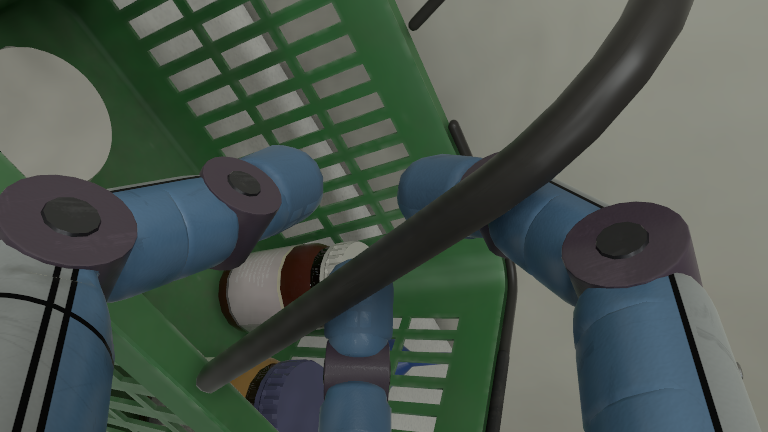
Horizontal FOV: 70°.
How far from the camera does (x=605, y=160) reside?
60.5 cm

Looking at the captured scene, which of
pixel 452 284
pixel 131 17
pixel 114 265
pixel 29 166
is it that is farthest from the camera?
pixel 452 284

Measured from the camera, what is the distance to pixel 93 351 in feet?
0.209

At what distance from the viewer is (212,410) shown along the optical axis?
0.191 m

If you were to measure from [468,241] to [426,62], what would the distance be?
211mm

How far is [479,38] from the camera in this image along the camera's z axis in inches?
21.75

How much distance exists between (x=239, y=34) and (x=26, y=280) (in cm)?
37.4

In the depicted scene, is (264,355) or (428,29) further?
(428,29)

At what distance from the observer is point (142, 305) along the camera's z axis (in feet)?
0.569

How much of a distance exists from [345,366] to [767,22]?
0.521 m

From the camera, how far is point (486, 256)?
50.2cm

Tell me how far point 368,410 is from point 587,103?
0.085m

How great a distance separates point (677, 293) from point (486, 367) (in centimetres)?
38.5

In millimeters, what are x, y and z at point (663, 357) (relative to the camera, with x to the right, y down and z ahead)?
(32, 16, 62)

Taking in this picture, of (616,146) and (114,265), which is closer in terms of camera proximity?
(114,265)

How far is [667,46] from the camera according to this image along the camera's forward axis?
0.085 metres

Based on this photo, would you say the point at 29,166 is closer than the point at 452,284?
Yes

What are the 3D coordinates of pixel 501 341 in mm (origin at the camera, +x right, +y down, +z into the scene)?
(98, 105, 454)

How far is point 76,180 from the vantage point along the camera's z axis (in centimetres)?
8.0

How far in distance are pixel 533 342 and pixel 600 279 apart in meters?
0.825

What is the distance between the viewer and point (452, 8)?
540 mm

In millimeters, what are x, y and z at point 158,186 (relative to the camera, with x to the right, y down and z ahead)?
(-37, -5, 91)

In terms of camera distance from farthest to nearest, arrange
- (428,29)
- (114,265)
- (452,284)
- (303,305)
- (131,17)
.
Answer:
(428,29) > (452,284) > (131,17) > (303,305) > (114,265)
